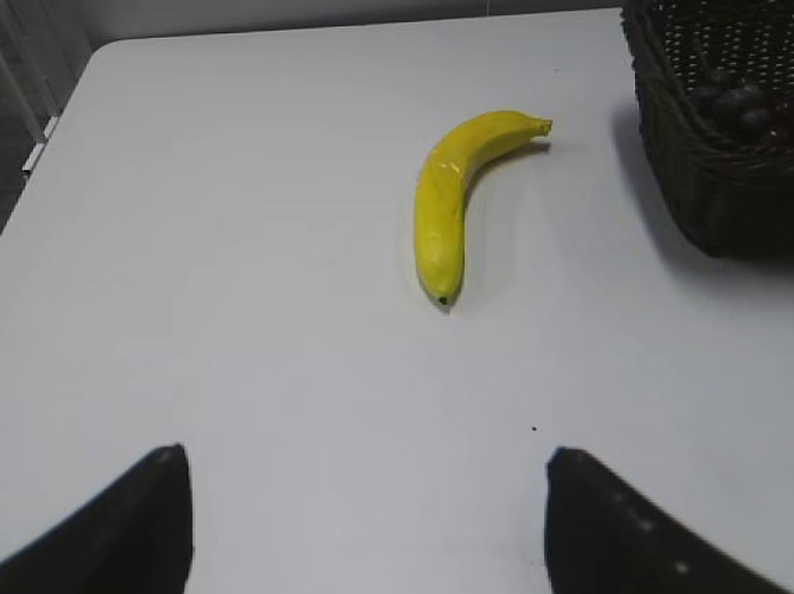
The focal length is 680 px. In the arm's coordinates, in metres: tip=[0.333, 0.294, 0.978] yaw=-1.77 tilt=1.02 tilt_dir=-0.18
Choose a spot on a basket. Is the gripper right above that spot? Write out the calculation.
Basket: at (722, 155)
Spot straight below the gripper: below the picture
Gap right in the picture ≈ 0.185 m
Gap up in the picture ≈ 0.237 m
Picture right, in the arm's axes = (cos(yaw), sin(yaw)) = (cos(-1.77), sin(-1.77)) = (-0.198, -0.980)
Picture up, in the arm's axes = (-sin(yaw), cos(yaw)) = (0.980, -0.198)
Move = gap right × picture right + gap up × picture up = 0.185 × (-0.198, -0.980) + 0.237 × (0.980, -0.198) = (0.196, -0.228) m
Target = tip + move = (0.333, 0.294) + (0.196, -0.228) = (0.529, 0.066) m
Distance to move = √(0.196² + (-0.228)²) = 0.301 m
Lined up (within 0.02 m)? 0.301 ≥ 0.02, so no
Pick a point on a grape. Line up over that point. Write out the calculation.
Grape: at (741, 109)
Spot straight below the gripper: below the picture
Gap right in the picture ≈ 0.238 m
Gap up in the picture ≈ 0.323 m
Picture right, in the arm's axes = (cos(yaw), sin(yaw)) = (cos(-1.77), sin(-1.77)) = (-0.198, -0.980)
Picture up, in the arm's axes = (-sin(yaw), cos(yaw)) = (0.980, -0.198)
Move = gap right × picture right + gap up × picture up = 0.238 × (-0.198, -0.980) + 0.323 × (0.980, -0.198) = (0.269, -0.297) m
Target = tip + move = (0.333, 0.294) + (0.269, -0.297) = (0.602, -0.003) m
Distance to move = √(0.269² + (-0.297)²) = 0.401 m
Lined up to begin with (within 0.02 m)? 0.401 ≥ 0.02, so no
